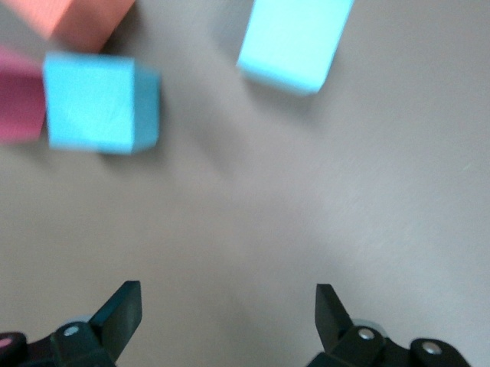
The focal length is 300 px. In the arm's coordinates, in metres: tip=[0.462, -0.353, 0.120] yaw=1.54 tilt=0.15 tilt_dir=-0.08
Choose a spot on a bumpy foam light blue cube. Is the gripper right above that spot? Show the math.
Bumpy foam light blue cube: at (102, 99)
Spot straight below the gripper: (237, 220)
Gap right in the image: about -0.087 m
Gap up in the image: about 0.111 m
Image right, in the arm's axes = (cos(yaw), sin(yaw)) = (cos(1.54), sin(1.54)) = (0.031, 1.000)
Image up, in the arm's axes = (-sin(yaw), cos(yaw)) = (-1.000, 0.031)
Move = gap right * image right + gap up * image up = -0.087 * (0.031, 1.000) + 0.111 * (-1.000, 0.031) = (-0.114, -0.084) m
New position = tip + move = (0.462, -0.353) + (-0.114, -0.084) = (0.348, -0.437) m
Length of the move = sqrt((-0.114)^2 + (-0.084)^2) = 0.142 m
Lined up (within 0.02 m)? 0.142 >= 0.02, so no
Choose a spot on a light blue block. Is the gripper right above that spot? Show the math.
Light blue block: at (293, 34)
Spot straight below the gripper: (237, 220)
Gap right in the image: about 0.041 m
Gap up in the image: about 0.148 m
Image right, in the arm's axes = (cos(yaw), sin(yaw)) = (cos(1.54), sin(1.54)) = (0.031, 1.000)
Image up, in the arm's axes = (-sin(yaw), cos(yaw)) = (-1.000, 0.031)
Move = gap right * image right + gap up * image up = 0.041 * (0.031, 1.000) + 0.148 * (-1.000, 0.031) = (-0.147, 0.046) m
New position = tip + move = (0.462, -0.353) + (-0.147, 0.046) = (0.315, -0.307) m
Length of the move = sqrt((-0.147)^2 + 0.046^2) = 0.154 m
Lined up (within 0.02 m)? 0.154 >= 0.02, so no
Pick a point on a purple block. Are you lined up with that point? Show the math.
Purple block: at (23, 101)
Spot straight below the gripper: (237, 220)
Gap right in the image: about -0.167 m
Gap up in the image: about 0.113 m
Image right, in the arm's axes = (cos(yaw), sin(yaw)) = (cos(1.54), sin(1.54)) = (0.031, 1.000)
Image up, in the arm's axes = (-sin(yaw), cos(yaw)) = (-1.000, 0.031)
Move = gap right * image right + gap up * image up = -0.167 * (0.031, 1.000) + 0.113 * (-1.000, 0.031) = (-0.118, -0.163) m
New position = tip + move = (0.462, -0.353) + (-0.118, -0.163) = (0.344, -0.516) m
Length of the move = sqrt((-0.118)^2 + (-0.163)^2) = 0.201 m
Lined up (within 0.02 m)? 0.201 >= 0.02, so no
